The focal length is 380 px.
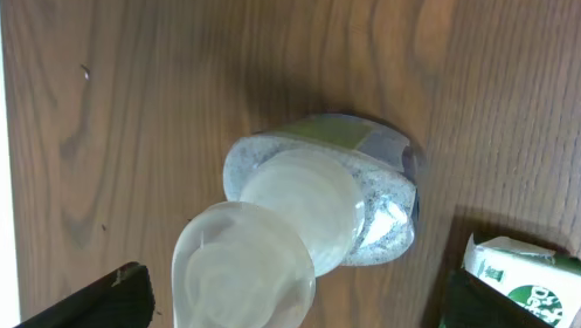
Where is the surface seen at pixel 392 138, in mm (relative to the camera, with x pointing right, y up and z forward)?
(55, 14, 203)

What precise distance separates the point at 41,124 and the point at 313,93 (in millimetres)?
245

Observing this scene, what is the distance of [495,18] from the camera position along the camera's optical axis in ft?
0.64

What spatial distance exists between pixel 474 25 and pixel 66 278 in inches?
15.51

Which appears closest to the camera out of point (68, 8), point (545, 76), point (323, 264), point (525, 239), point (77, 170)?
point (323, 264)

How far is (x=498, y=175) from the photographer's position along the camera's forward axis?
211mm

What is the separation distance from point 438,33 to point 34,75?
314 mm

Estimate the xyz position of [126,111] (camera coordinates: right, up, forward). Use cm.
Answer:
(-12.5, 4.0, 29.0)

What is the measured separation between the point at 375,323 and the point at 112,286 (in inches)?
8.67

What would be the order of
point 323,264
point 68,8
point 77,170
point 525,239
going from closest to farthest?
point 323,264 < point 525,239 < point 68,8 < point 77,170

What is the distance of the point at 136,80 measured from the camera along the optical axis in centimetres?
28.0

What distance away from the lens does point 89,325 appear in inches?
2.78

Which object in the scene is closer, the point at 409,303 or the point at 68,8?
the point at 409,303

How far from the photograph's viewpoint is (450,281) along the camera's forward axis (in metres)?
0.09

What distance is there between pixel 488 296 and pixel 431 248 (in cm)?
16.7

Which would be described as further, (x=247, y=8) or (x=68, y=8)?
(x=68, y=8)

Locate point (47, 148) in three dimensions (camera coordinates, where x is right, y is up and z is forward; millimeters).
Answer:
(-211, 14, 328)

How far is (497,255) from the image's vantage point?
0.645 ft

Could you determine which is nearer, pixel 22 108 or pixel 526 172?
pixel 526 172

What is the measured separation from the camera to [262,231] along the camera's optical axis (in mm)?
86

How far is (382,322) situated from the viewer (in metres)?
0.26

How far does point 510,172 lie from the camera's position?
209mm

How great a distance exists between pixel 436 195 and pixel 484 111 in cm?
5.4
